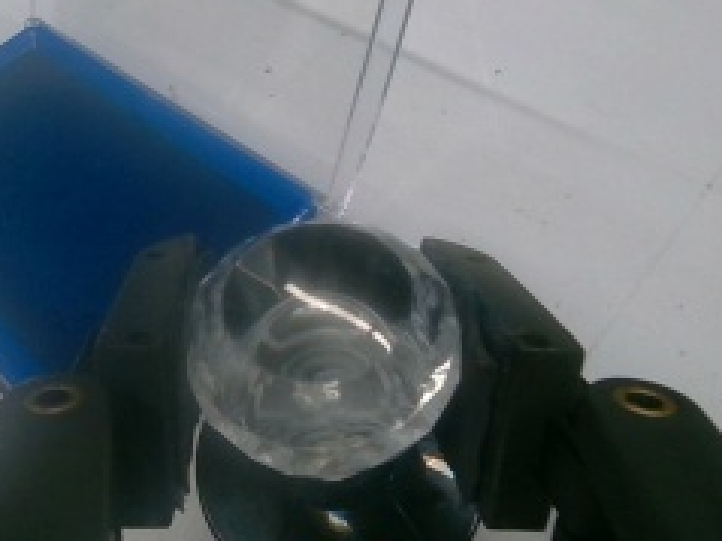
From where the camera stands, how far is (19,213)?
166 mm

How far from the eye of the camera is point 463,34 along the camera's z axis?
0.23 meters

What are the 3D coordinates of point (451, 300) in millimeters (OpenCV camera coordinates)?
(12, 4, 91)

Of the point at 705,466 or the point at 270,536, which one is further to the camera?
the point at 270,536

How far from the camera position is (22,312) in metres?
0.15

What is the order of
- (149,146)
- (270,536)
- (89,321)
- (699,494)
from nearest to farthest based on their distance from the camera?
(699,494) < (270,536) < (89,321) < (149,146)

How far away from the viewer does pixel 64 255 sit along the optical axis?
15.7 centimetres

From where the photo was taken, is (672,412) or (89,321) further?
(89,321)

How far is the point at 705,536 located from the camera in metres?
0.06

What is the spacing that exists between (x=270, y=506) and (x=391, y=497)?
0.03 meters

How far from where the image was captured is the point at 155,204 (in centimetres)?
16.7

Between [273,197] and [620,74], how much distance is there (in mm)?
119

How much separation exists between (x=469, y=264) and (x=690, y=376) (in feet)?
0.27

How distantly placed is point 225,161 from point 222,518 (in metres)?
0.09

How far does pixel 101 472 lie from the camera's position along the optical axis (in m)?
0.06

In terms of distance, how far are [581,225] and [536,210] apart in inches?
0.46

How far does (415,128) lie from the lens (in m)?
0.20

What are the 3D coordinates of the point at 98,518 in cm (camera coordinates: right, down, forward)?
(-2.2, 2.1, 5.3)

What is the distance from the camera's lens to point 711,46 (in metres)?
0.22

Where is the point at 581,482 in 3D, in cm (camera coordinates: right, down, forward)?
(2.3, 2.2, 7.4)

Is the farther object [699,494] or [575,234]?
[575,234]

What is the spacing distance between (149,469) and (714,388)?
0.418ft

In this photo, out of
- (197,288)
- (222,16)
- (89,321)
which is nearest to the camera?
(197,288)
